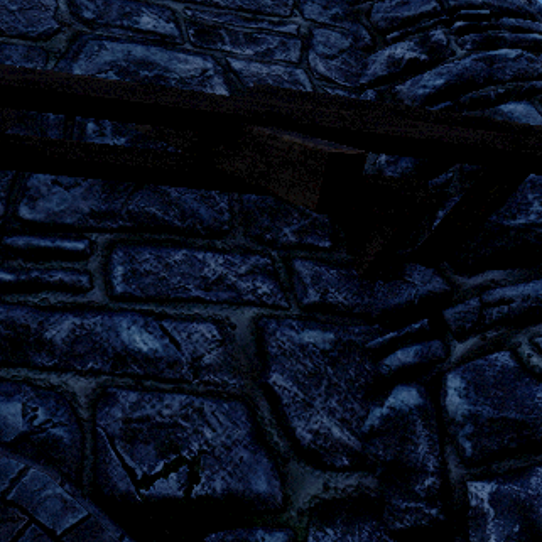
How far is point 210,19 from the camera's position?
4.37 m

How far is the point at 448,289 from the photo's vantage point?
2933 millimetres

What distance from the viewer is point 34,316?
94.4 inches

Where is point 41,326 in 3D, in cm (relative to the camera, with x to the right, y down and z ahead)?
(-107, 26, 238)

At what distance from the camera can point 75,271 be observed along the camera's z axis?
2612 mm

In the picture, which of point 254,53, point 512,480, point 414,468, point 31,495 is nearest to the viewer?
point 31,495

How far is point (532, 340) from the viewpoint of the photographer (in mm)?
2559

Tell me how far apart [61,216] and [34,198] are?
0.19 meters

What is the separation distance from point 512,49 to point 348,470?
3.31m

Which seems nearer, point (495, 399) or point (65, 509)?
point (65, 509)

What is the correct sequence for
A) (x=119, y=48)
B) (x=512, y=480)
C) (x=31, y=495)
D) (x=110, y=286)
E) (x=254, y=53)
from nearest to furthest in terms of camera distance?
1. (x=31, y=495)
2. (x=512, y=480)
3. (x=110, y=286)
4. (x=119, y=48)
5. (x=254, y=53)

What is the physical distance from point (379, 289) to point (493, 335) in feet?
2.19

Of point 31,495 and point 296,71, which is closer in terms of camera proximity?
point 31,495

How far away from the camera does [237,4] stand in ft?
15.2

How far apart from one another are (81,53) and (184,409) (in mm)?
2635

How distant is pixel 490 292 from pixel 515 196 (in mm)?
619

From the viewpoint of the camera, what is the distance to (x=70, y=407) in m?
2.21

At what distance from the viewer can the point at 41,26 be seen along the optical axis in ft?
12.1

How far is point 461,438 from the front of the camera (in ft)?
7.89

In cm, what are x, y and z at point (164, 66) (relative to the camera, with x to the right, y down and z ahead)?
(-77, -143, 383)

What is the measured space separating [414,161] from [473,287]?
1015 mm

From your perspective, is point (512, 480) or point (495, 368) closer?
point (512, 480)

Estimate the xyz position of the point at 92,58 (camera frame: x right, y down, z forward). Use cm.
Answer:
(-124, -145, 364)
